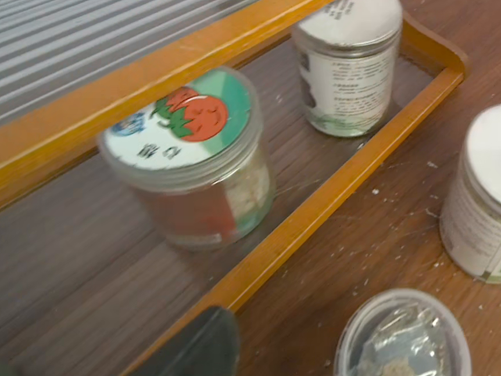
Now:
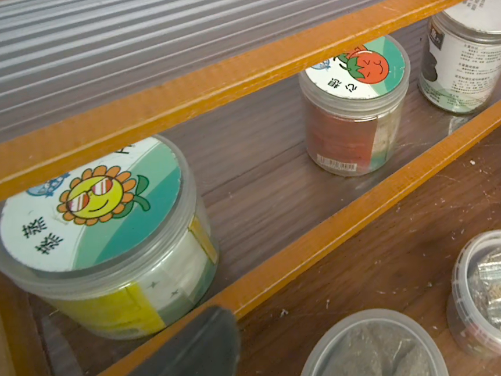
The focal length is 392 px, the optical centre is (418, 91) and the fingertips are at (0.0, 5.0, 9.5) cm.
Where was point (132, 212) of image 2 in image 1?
out of view
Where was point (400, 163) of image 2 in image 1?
[282, 215]
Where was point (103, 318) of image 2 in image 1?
out of view
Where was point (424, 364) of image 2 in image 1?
out of view
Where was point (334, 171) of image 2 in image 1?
[192, 248]
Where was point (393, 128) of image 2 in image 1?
[254, 182]
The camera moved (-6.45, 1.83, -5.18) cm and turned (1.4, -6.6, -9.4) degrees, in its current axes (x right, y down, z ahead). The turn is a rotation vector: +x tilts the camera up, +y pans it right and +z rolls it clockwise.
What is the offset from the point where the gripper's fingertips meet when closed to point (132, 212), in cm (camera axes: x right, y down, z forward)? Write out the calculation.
In image 1: out of view, so can't triangulate
Estimated depth ≈ 19.6 cm
Right of the camera ≈ -14.3 cm
Down from the camera ≈ 5.6 cm
From the fingertips = (right, down, depth) - fingertips = (-14.3, 5.6, 19.6) - (0.0, 5.0, 9.5) = (-14.3, 0.6, 10.1) cm
Between the fingers? no
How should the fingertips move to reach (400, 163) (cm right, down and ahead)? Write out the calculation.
In image 1: (282, 215)
Lens distortion: small
Corrected for the turn = (282, 215) rotated by (-1.4, 6.6, 9.4) degrees = (311, 201)
Disparity in x = 311 - 400 = -89 px
Pixels from centre = 311 - 418 = -107 px
Depth = (focal length × move right - pixels from centre × move ahead) / disparity = (392 × (-6.45) - (-107) × (-5.18)) / (-89) = (-2528.4 - 554.26) / (-89) = -3082.66 / (-89) = 34.6 cm
Right of the camera ≈ -1.6 cm
Down from the camera ≈ 5.9 cm
From the fingertips = (right, down, depth) - fingertips = (-1.6, 5.9, 34.6) - (0.0, 5.0, 9.5) = (-1.6, 0.9, 25.1) cm
Between the fingers? no
